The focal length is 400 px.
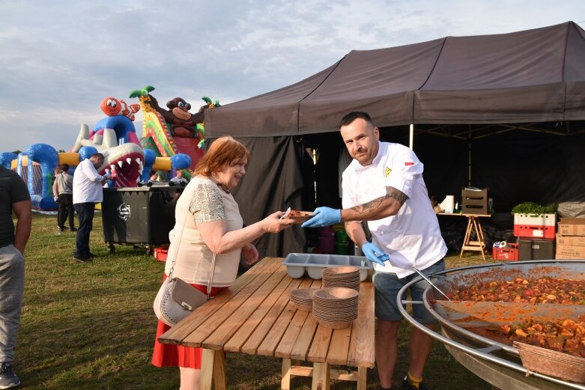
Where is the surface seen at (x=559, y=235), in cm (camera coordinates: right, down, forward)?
(434, 66, 643)

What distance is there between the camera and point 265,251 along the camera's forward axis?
20.7 ft

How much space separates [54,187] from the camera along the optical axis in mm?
10570

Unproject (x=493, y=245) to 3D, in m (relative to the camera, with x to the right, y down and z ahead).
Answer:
(3.72, 0.94, 7.34)

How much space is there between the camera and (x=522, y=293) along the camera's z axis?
1.97m

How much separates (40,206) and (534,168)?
1626 centimetres

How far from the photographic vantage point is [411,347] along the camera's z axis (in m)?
2.59

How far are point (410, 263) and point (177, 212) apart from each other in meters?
1.41

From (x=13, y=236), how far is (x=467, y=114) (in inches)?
207

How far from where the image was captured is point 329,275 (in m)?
2.19

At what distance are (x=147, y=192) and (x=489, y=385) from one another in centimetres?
603

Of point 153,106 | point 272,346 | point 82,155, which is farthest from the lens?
point 153,106

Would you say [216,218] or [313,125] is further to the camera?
[313,125]

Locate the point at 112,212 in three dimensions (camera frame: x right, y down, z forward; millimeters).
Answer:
(-3408, 327, 7496)

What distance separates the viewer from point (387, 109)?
564 centimetres

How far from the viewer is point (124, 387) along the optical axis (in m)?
3.05

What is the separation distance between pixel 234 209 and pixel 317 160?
19.7ft

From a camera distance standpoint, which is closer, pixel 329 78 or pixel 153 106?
pixel 329 78

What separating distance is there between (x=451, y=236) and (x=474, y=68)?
3244 mm

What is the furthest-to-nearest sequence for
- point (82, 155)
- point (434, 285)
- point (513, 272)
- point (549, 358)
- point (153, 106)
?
point (153, 106), point (82, 155), point (513, 272), point (434, 285), point (549, 358)

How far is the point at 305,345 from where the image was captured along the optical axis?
1555 millimetres

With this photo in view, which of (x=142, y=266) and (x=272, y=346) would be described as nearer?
(x=272, y=346)

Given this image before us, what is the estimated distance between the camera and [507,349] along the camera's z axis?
1116 millimetres
